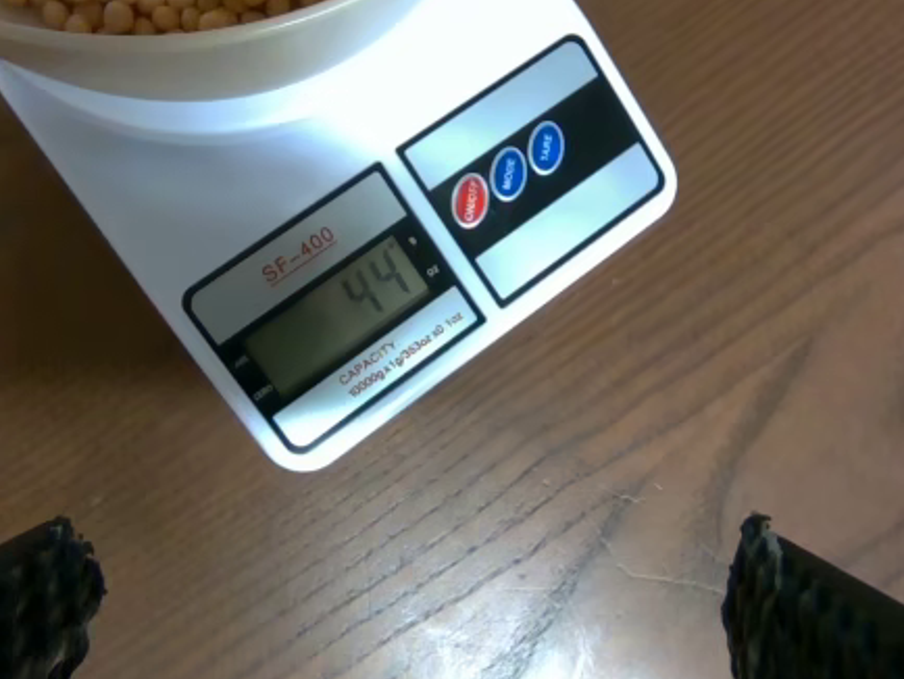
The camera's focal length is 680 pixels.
**Question:** how far ahead of the gripper tips is the white scale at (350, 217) along its axis
Report lengths in inches. Digits only.
**Answer:** 4.6

**Question:** Work out whether, in its camera frame, the gripper shifts up or down to point straight at the white scale.
**Answer:** up

**Question:** In this image, how far are the gripper's fingertips from the display, in inches? Digits only.
**Answer:** 4.1

**Question:** Say how the jaws should travel, in their own frame, to arrive at the bowl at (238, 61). Report lengths in inches.
**Answer:** left 1.2; up 2.5; forward 2.3

**Question:** State whether the white scale appears left or right of the gripper.
**Answer:** left

